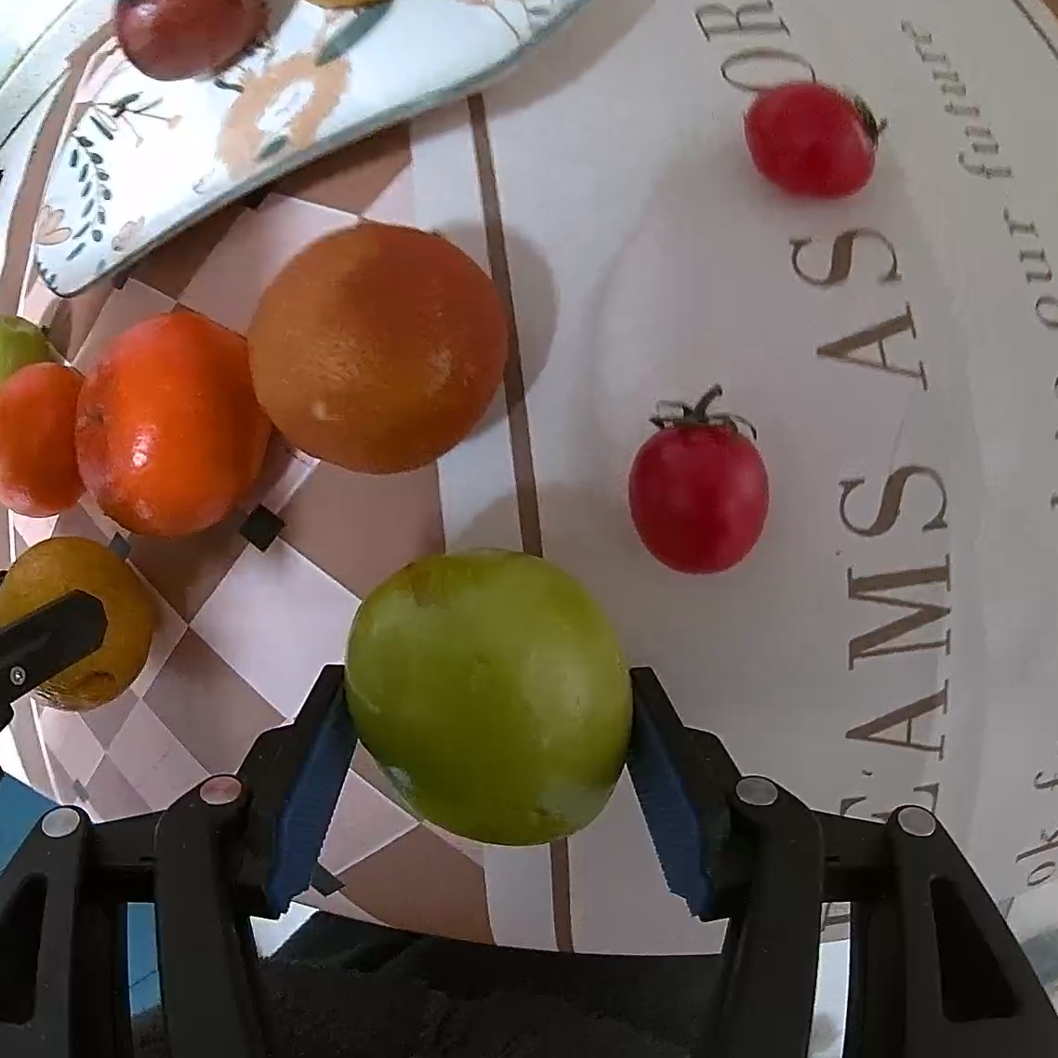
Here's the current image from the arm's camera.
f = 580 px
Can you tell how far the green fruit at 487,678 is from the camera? Relative to the camera, the green fruit at 487,678 sits at a depth of 3.4 inches.
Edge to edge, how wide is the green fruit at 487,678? To fit around the green fruit at 487,678, the fingers should spread 1.9 inches.
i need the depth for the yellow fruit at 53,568 The distance from the camera to the yellow fruit at 53,568 is 5.7 inches.
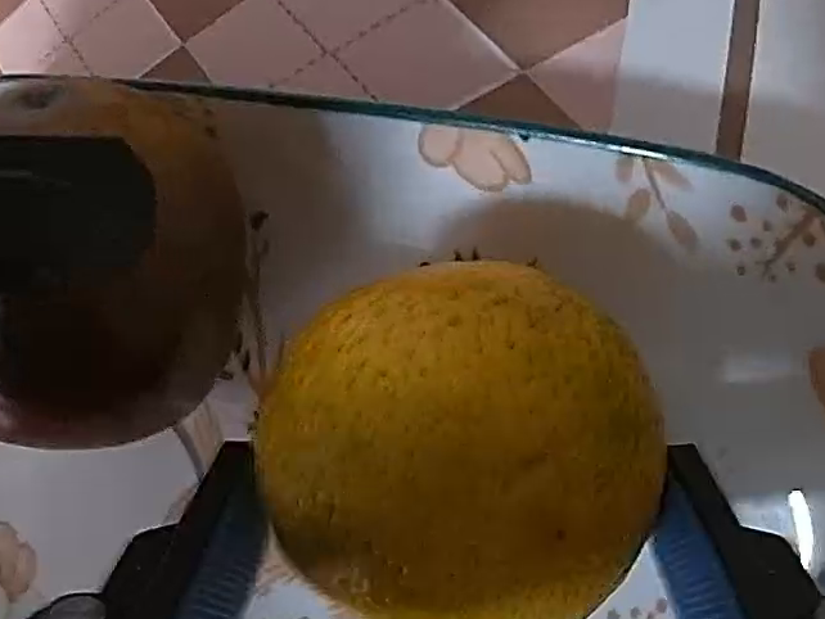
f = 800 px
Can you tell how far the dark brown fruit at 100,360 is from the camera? Relative to the camera, the dark brown fruit at 100,360 sits at a depth of 4.3 inches.
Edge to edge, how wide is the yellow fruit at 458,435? To fit around the yellow fruit at 458,435, the fingers should spread 2.0 inches.
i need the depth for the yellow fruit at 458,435 The distance from the camera to the yellow fruit at 458,435 is 3.5 inches.
